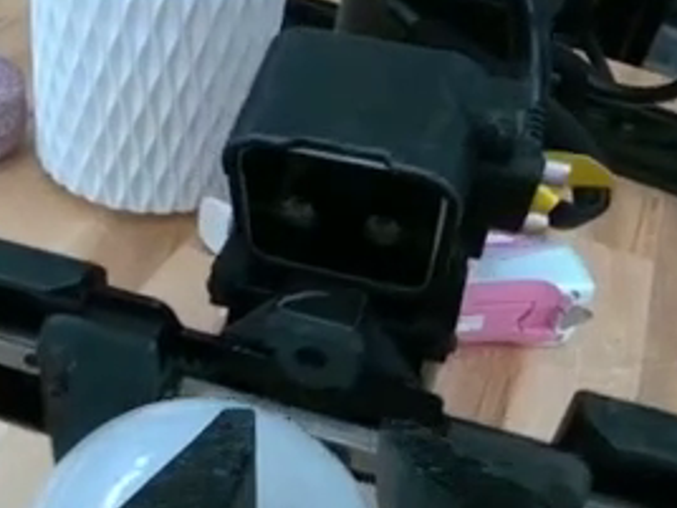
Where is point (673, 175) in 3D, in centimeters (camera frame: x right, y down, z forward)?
(19.6, -4.5, 52.7)

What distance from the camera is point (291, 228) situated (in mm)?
164

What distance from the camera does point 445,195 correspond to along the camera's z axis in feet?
0.492

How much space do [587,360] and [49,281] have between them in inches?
11.07

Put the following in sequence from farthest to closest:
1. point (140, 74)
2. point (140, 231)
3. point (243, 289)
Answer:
point (140, 231)
point (140, 74)
point (243, 289)

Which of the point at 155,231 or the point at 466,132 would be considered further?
the point at 155,231

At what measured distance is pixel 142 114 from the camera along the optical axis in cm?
36.5

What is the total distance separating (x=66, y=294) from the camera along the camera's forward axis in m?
0.178

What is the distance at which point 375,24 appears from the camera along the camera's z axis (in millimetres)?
219

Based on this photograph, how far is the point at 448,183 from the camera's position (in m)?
0.149

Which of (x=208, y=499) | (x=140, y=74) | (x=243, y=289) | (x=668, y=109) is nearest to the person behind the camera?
(x=208, y=499)

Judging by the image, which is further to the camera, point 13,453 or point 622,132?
point 622,132

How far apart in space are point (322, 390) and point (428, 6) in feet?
0.341

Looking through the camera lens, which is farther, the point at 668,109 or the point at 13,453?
the point at 668,109

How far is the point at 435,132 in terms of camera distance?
0.153 metres

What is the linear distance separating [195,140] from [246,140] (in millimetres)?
239

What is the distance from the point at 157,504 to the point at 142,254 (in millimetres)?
314

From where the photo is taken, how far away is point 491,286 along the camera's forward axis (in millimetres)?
365

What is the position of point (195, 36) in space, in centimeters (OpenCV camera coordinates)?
(-6.2, -9.2, 34.9)

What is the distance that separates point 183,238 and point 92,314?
0.220 metres

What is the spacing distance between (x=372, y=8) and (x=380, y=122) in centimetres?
7.6

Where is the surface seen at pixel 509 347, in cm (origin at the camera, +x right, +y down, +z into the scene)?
(7.6, 4.3, 38.6)

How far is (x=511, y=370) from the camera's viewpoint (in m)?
0.374
